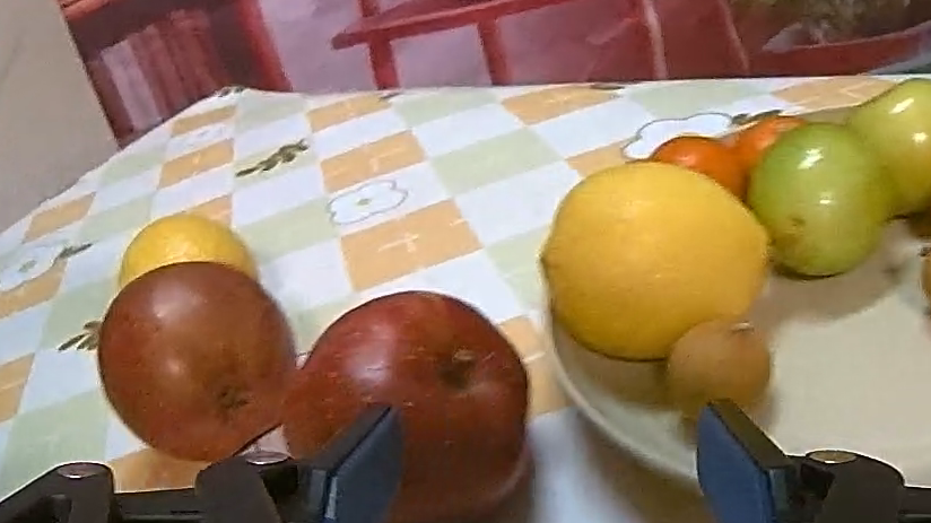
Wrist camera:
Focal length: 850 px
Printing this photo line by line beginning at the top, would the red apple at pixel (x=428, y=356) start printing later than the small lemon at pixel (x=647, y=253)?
Yes.
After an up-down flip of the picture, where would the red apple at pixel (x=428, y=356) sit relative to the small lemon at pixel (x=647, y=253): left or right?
Left.
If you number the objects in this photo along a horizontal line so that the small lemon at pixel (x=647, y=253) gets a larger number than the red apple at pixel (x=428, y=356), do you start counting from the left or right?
Left.
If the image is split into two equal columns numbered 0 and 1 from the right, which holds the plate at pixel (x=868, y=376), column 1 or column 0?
Column 0.
